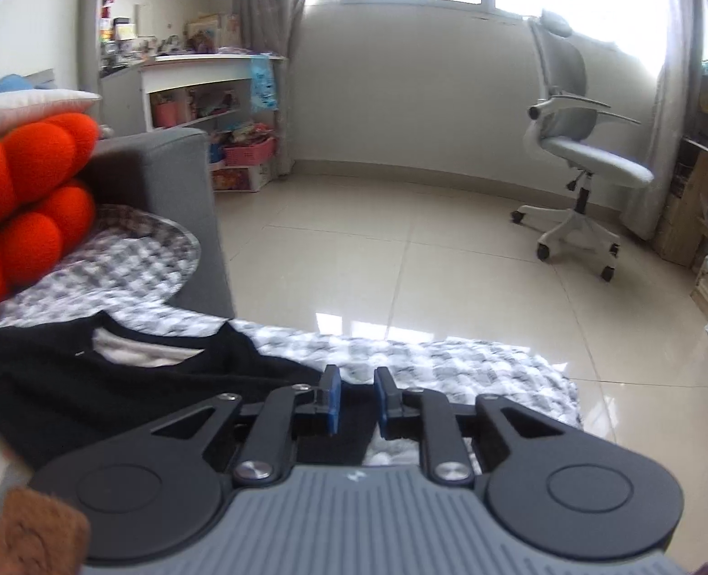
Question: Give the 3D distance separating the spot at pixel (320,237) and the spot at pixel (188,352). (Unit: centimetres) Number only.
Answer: 109.8

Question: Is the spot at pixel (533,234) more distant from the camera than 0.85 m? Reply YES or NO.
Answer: YES

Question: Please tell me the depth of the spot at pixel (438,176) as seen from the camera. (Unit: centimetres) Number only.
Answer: 180.5

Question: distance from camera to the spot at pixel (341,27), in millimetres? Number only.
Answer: 1441

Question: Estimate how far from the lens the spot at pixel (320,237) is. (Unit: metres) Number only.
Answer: 1.313

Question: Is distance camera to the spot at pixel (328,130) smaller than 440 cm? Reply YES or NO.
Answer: YES

